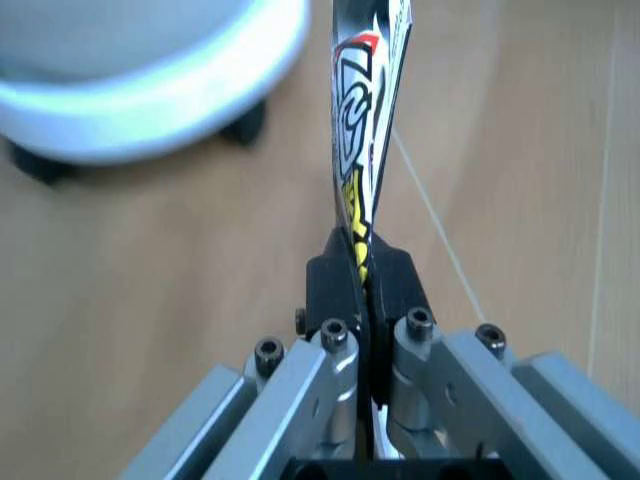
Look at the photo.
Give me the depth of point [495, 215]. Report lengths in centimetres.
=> 36.3 cm
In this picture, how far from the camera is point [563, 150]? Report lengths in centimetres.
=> 40.6 cm
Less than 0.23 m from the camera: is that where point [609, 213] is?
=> no
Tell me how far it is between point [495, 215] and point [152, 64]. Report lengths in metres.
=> 0.364 m
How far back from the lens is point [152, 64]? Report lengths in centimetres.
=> 27.4 cm
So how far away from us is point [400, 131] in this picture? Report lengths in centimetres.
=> 43.2 cm
